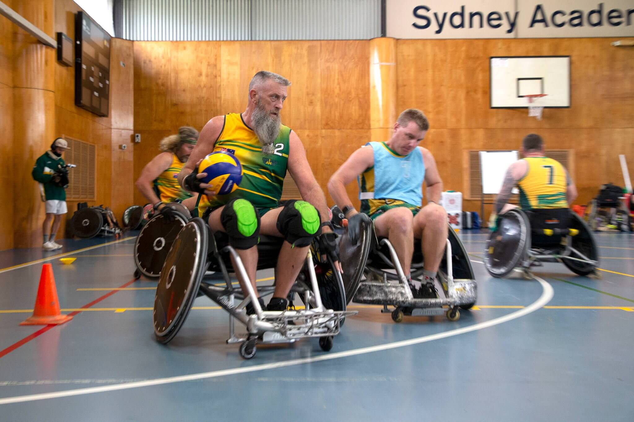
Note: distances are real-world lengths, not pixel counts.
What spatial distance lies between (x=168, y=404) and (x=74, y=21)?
429 inches

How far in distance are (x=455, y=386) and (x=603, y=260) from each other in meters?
5.44

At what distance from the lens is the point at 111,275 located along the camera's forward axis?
5.48 metres

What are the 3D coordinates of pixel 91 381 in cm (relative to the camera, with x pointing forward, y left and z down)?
(219, 91, 69)

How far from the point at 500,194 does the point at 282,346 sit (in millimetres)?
3204

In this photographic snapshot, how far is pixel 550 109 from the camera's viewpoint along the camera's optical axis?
1402 centimetres

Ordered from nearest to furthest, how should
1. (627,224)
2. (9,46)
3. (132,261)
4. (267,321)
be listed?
(267,321) < (132,261) < (9,46) < (627,224)

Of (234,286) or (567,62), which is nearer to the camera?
(234,286)

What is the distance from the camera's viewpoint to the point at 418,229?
3.55 meters

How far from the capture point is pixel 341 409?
1.87 metres

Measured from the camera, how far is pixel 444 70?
14023 mm

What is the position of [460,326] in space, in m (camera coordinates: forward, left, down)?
(3.22, -0.85, 0.69)

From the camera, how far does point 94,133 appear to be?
484 inches

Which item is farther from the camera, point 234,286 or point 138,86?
point 138,86

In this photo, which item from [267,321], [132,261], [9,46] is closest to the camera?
[267,321]

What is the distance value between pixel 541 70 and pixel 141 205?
35.1 feet

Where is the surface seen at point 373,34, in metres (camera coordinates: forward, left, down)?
(14.25, -1.48, -4.62)

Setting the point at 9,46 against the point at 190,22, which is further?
the point at 190,22

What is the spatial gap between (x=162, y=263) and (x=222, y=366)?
288 centimetres

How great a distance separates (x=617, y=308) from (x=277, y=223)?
8.37ft

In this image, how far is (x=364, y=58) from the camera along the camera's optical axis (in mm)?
14062

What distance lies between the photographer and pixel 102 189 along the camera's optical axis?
12.8 metres

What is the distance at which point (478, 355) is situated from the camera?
257 centimetres
